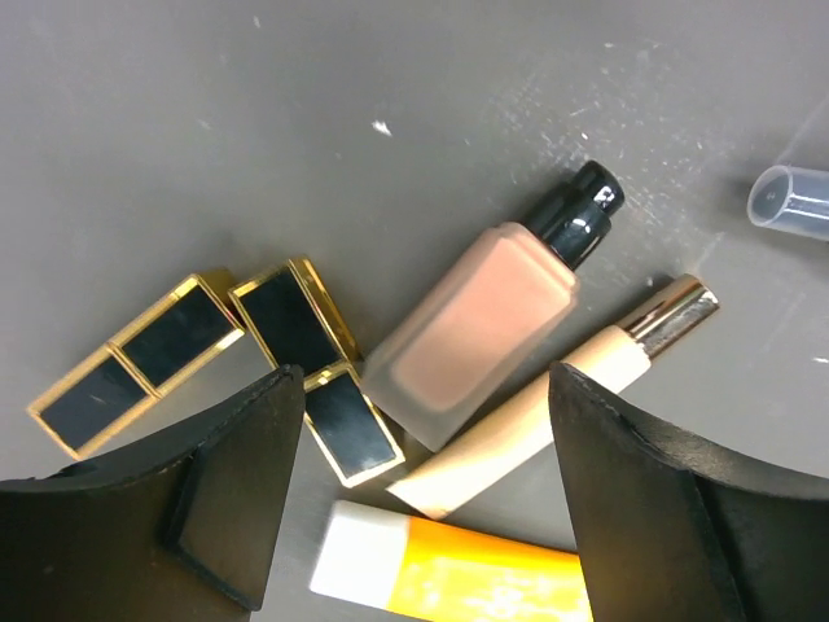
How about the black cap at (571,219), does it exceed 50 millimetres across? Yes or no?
No
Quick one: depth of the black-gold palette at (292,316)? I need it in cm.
Somewhere near 15.6 centimetres.
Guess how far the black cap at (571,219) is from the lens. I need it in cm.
Roughly 15.1 centimetres.
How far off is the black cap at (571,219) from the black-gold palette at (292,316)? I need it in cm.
I'd say 9.0 centimetres.
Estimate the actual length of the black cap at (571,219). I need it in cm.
Estimated 2.9 centimetres.
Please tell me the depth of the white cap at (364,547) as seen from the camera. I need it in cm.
I'd estimate 17.7 centimetres.
